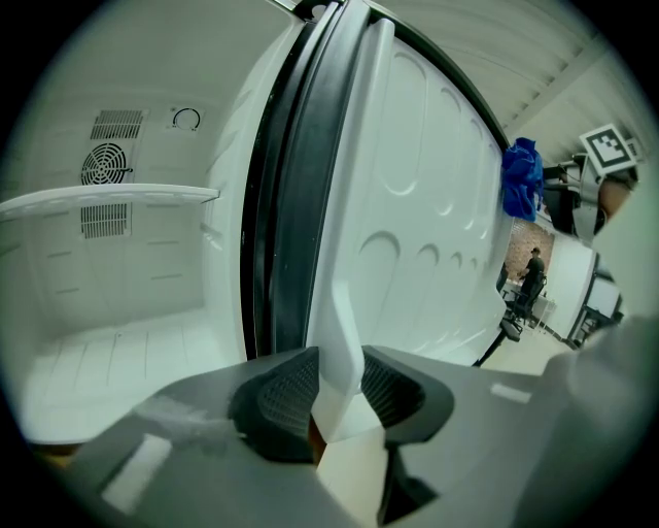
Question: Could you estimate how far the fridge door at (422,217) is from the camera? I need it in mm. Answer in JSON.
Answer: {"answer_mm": 123}

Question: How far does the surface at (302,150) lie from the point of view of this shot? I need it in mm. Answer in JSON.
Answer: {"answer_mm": 65}

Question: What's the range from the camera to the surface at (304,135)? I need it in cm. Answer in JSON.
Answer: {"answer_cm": 6}

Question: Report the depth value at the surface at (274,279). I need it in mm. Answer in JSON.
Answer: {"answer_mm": 86}

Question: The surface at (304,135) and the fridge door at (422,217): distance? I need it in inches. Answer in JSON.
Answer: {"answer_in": 4}

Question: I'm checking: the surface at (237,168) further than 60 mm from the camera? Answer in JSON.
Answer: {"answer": true}

